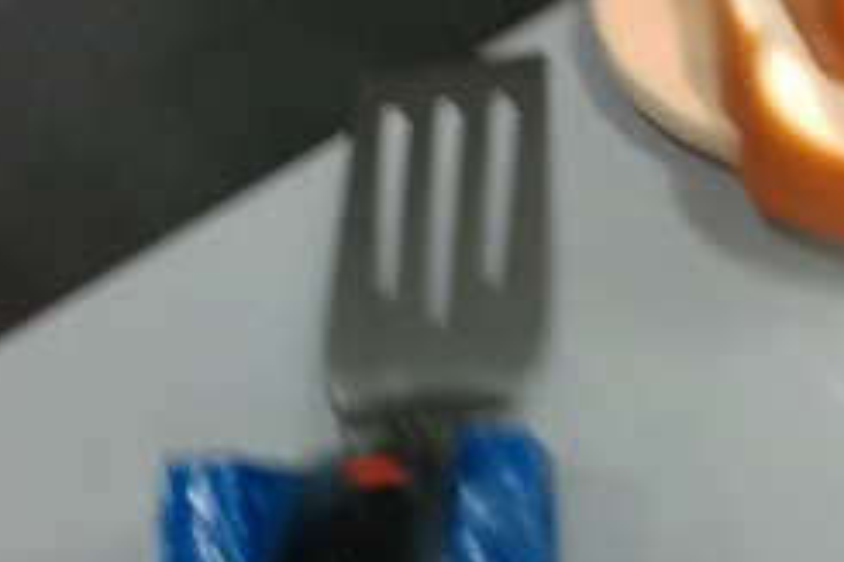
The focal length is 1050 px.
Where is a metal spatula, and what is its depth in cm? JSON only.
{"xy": [442, 281], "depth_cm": 20.2}
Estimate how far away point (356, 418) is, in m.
0.188
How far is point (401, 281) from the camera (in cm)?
20.3
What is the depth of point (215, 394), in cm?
20.1
